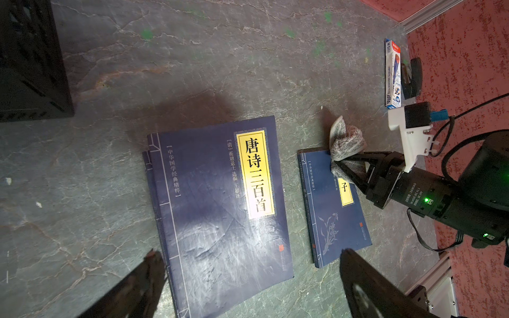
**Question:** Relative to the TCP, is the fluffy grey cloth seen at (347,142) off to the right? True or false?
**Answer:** True

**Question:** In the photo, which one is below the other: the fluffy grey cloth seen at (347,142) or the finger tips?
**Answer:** The finger tips appear below the fluffy grey cloth seen at (347,142) in the photo.

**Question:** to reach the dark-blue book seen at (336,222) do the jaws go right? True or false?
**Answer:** True

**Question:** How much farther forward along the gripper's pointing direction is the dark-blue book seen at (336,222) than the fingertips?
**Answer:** About 18.5 centimetres along the axis.

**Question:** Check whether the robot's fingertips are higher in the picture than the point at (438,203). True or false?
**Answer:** False.

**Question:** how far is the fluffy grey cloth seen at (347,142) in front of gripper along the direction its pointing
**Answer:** The fluffy grey cloth seen at (347,142): 23.0 centimetres.

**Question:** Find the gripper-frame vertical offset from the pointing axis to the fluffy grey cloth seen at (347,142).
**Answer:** It's 3.3 centimetres down.

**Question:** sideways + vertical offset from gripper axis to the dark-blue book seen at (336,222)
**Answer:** Move 15.8 centimetres right and 16.4 centimetres down.

